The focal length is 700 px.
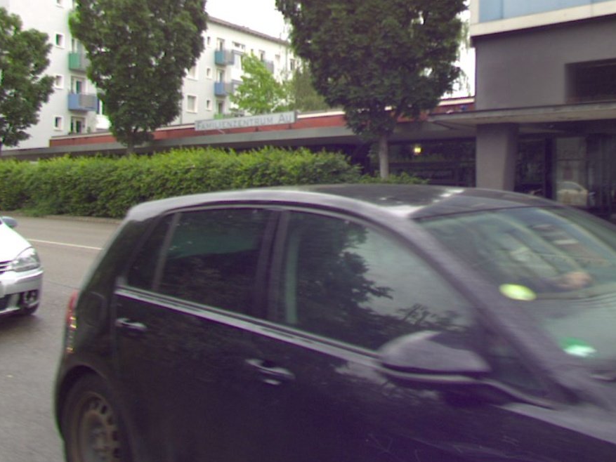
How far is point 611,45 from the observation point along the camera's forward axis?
13.3m

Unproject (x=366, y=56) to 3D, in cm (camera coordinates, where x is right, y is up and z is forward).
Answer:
(155, 449, 1822)

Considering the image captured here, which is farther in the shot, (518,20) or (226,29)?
(226,29)

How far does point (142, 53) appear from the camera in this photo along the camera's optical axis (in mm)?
31409

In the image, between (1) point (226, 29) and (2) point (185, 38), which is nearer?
(2) point (185, 38)

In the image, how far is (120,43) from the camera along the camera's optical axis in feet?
87.7

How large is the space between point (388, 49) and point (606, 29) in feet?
17.9

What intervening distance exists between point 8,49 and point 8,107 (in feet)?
9.45

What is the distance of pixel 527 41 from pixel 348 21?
5134 millimetres

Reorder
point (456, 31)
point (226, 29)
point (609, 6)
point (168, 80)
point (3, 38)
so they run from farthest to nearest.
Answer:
point (226, 29) → point (3, 38) → point (168, 80) → point (456, 31) → point (609, 6)

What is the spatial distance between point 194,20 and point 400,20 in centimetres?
1480

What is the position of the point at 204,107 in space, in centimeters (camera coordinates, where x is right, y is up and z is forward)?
(-897, 1049, 6173)

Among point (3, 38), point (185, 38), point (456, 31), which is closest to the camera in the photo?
point (456, 31)

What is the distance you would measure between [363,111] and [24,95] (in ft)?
83.2

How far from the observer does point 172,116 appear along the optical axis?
28942 mm

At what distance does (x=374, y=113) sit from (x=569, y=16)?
19.7 ft

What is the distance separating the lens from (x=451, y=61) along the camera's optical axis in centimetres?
1888

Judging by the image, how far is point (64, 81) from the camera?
1938 inches

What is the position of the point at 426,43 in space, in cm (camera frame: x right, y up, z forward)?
(314, 486, 1814)

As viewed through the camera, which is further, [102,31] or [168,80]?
[168,80]

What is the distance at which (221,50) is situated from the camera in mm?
63889

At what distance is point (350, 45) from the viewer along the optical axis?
17.2 meters

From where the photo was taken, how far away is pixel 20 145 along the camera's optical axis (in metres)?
38.7
